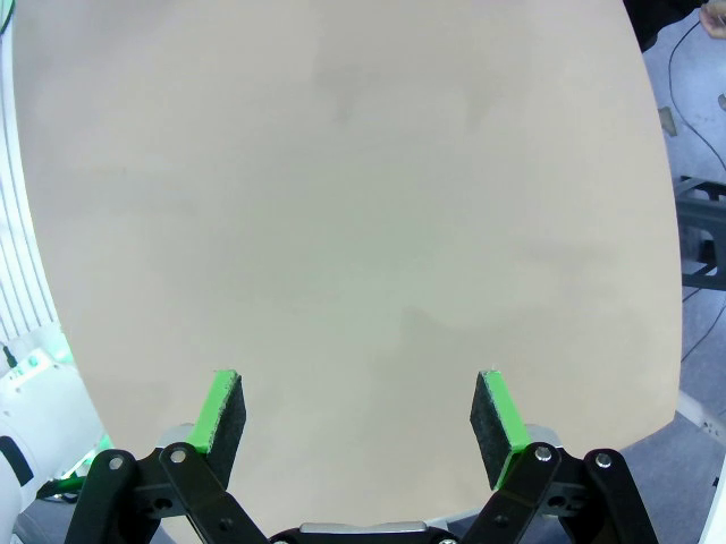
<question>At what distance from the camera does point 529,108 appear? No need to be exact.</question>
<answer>12in</answer>
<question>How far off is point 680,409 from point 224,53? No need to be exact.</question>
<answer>38in</answer>
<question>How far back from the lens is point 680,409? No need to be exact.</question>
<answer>25in</answer>
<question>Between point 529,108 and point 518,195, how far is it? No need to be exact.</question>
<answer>3in</answer>
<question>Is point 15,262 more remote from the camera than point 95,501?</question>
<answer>yep</answer>
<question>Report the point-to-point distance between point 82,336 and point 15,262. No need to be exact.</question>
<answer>11in</answer>
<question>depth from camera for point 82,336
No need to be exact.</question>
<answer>12in</answer>
